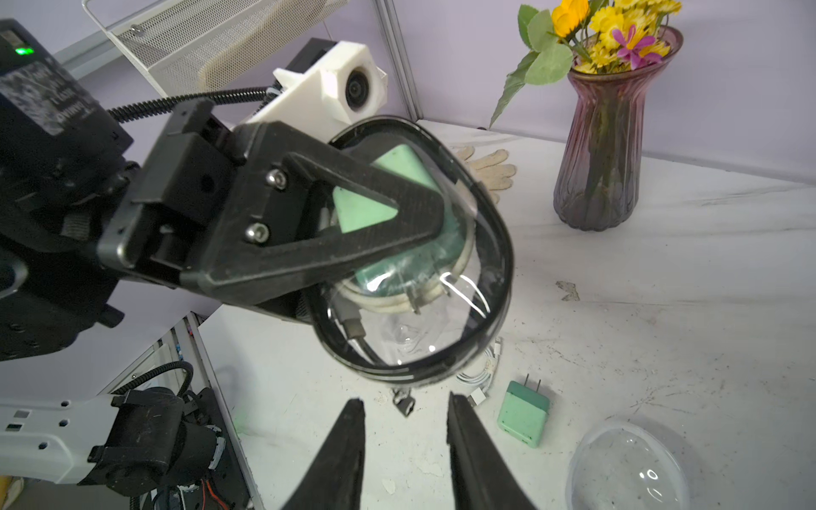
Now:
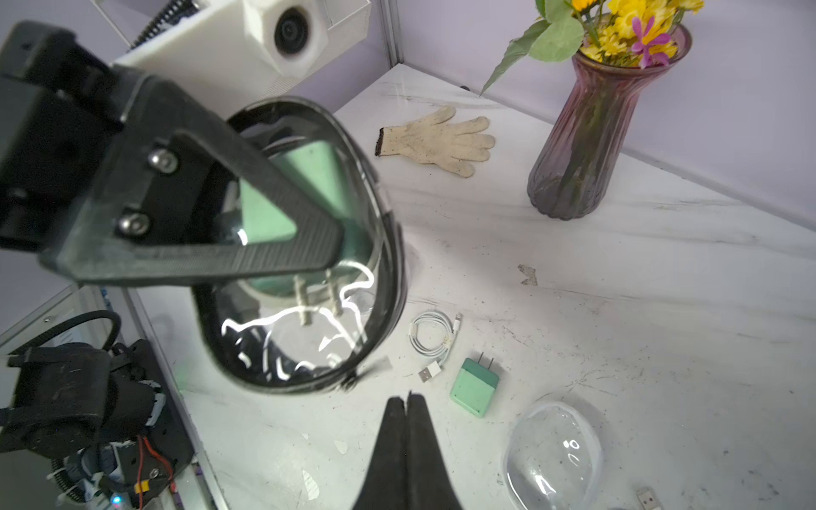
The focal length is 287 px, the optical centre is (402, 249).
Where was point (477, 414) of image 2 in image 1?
[530, 441]
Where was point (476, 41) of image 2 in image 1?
[485, 87]
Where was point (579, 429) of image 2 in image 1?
[656, 457]
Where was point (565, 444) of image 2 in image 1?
[641, 475]
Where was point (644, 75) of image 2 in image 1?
[641, 76]
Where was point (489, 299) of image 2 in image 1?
[529, 319]
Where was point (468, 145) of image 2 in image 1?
[490, 176]
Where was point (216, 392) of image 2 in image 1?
[269, 434]
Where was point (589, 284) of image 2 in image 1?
[638, 292]
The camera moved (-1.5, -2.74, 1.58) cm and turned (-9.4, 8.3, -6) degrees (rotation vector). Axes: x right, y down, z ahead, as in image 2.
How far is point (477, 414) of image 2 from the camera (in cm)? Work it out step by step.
In image 1: (530, 441)
Lens distortion: small, but non-square pixels can throw off triangulation
Estimated depth ≈ 30.4 cm
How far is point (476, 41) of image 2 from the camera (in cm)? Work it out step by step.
In image 1: (485, 87)
Lens distortion: small, but non-square pixels can throw off triangulation
Estimated depth ≈ 56.9 cm
